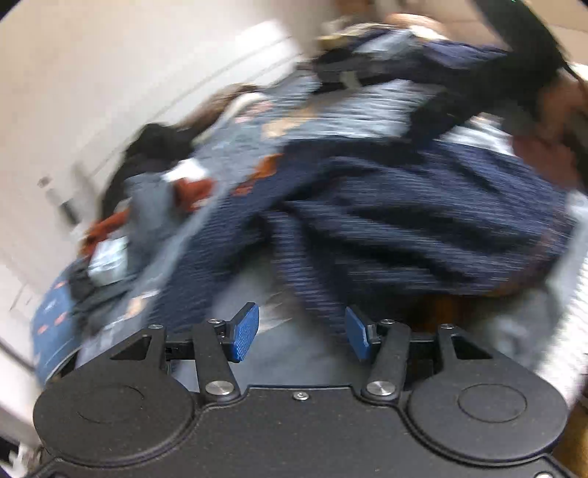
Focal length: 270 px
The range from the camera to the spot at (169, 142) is 122.2 centimetres.
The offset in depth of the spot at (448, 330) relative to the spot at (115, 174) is -119.0 centimetres.
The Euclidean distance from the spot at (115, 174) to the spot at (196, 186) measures 96.5 centimetres.
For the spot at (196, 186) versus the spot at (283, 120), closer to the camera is the spot at (196, 186).
